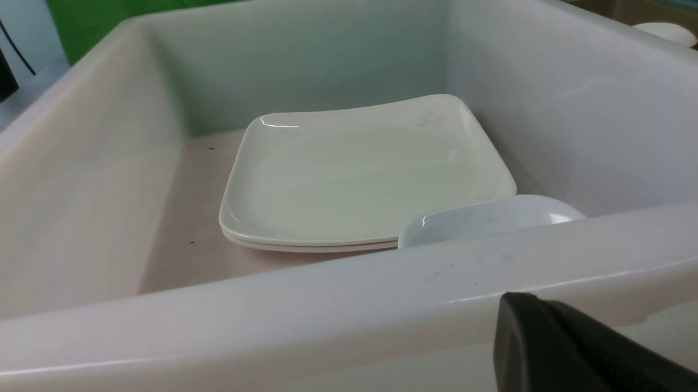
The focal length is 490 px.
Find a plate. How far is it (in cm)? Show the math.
Position in the image: (360, 175)
Opposite edges: (225, 192), (503, 160)
Apparent size = sqrt((503 - 225)^2 + (192 - 160)^2) = 280 px
Physical size: about 24.5 cm
Depth = focal length * physical size / apparent size = 490 * 24.5 / 280 = 42.9 cm
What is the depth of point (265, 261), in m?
0.384
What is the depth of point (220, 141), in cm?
57.6
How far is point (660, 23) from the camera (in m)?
0.512
